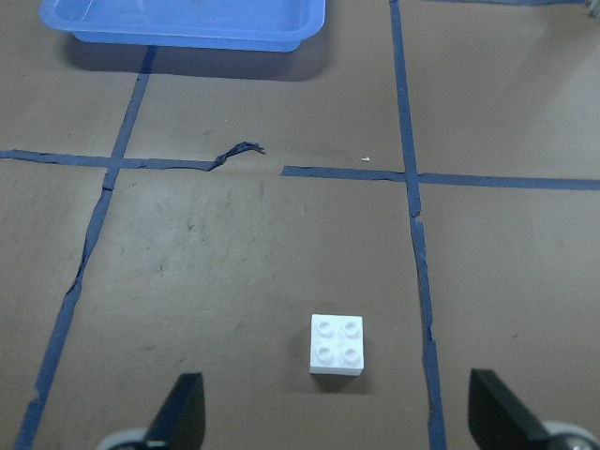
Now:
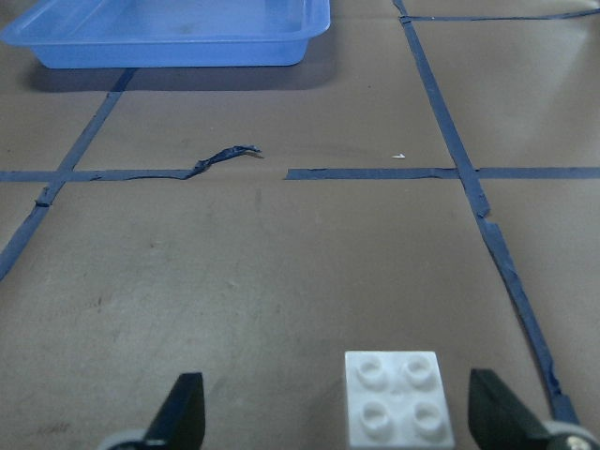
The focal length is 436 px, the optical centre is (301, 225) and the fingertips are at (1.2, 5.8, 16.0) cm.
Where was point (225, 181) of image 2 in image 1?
[238, 174]
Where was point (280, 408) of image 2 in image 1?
[274, 340]
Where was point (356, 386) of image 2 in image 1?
[316, 335]
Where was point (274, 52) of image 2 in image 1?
[275, 45]
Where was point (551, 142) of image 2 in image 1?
[481, 150]
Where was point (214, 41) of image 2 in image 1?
[226, 39]
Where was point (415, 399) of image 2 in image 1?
[347, 344]
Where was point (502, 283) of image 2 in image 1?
[415, 268]
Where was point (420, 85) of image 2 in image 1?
[393, 83]
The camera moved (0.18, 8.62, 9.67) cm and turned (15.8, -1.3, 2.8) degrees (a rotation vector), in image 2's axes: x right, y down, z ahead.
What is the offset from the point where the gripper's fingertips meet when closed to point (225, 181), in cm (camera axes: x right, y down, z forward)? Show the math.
Match in image 1: (238, 174)
Lens distortion: small
With the camera's turn undone = (238, 174) rotated by (-15.8, 1.3, -2.8) degrees = (248, 298)
Disparity in y = 298 − 181 = 117 px
Pixels from centre = 298 − 225 = 73 px
Depth = (focal length × move down − pixels from centre × move ahead) ÷ disparity = (436 × 8.62 − 73 × 9.67) ÷ 117 = (3758.32 − 705.91) ÷ 117 = 3052.41 ÷ 117 = 26.1 cm
Right of the camera = (x − centre x) × depth ÷ focal length = (225 − 301) × 26.1 ÷ 436 = -4.5 cm
Down from the camera = (y − centre y) × depth ÷ focal length = (181 − 225) × 26.1 ÷ 436 = -2.6 cm
Offset = (right, down, depth) − fingertips = (-4.5, -2.6, 26.1) − (1.2, 5.8, 16.0) = (-5.7, -8.4, 10.1) cm
Between the fingers? no
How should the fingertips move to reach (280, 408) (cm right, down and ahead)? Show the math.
Match in image 1: (274, 340)
Lens distortion: small
With the camera's turn undone = (274, 340) rotated by (-15.8, 1.3, -2.8) degrees = (291, 483)
Disparity in y = 483 − 408 = 75 px
Pixels from centre = 483 − 225 = 258 px
Depth = (focal length × move down − pixels from centre × move ahead) ÷ disparity = (436 × 8.62 − 258 × 9.67) ÷ 75 = (3758.32 − 2494.86) ÷ 75 = 1263.46 ÷ 75 = 16.8 cm
Right of the camera = (x − centre x) × depth ÷ focal length = (280 − 301) × 16.8 ÷ 436 = -0.8 cm
Down from the camera = (y − centre y) × depth ÷ focal length = (408 − 225) × 16.8 ÷ 436 = 7.1 cm
Offset = (right, down, depth) − fingertips = (-0.8, 7.1, 16.8) − (1.2, 5.8, 16.0) = (-2.0, 1.3, 0.8) cm
Between the fingers? maybe
